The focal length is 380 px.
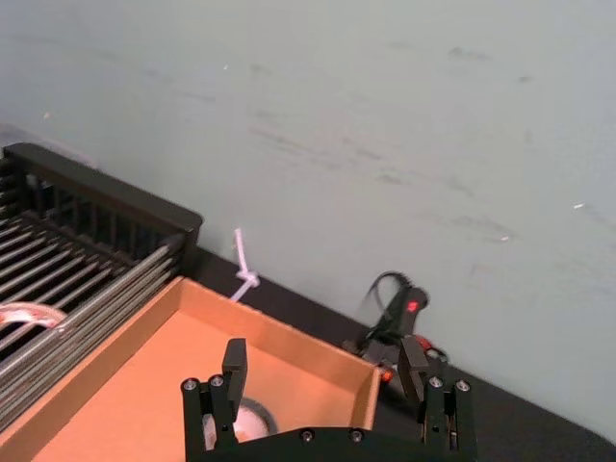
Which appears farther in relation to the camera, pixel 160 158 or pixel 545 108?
pixel 160 158

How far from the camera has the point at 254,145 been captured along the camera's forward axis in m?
0.395

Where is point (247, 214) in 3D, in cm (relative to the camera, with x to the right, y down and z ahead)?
(-7.1, -2.6, 43.2)

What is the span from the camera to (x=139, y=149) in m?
0.449

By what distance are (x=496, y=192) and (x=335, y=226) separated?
0.514 ft

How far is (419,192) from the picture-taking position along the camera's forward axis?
1.181ft

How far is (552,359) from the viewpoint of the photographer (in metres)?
0.386

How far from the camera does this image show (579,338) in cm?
36.9

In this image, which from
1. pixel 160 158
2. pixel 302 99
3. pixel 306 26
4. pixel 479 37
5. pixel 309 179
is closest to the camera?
pixel 479 37

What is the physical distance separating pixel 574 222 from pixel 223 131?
34.5cm

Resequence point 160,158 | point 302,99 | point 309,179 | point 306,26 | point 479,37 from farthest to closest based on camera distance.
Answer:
point 160,158 > point 309,179 > point 302,99 > point 306,26 > point 479,37

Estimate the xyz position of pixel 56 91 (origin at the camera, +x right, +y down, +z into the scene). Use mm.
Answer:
(-312, -178, 460)

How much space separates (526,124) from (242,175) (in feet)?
0.903

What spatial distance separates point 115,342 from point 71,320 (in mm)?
50

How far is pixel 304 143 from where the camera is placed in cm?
37.7

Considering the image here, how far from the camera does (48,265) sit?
35.4 centimetres

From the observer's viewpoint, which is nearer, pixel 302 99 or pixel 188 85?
pixel 302 99

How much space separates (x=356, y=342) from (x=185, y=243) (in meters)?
0.202

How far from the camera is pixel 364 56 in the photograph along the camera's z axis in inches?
12.91

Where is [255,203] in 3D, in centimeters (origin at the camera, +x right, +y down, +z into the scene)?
(-6.1, -3.7, 42.3)

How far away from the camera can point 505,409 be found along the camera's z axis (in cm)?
38.1

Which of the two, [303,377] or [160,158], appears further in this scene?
[160,158]

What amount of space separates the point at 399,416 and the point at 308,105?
29.8 cm
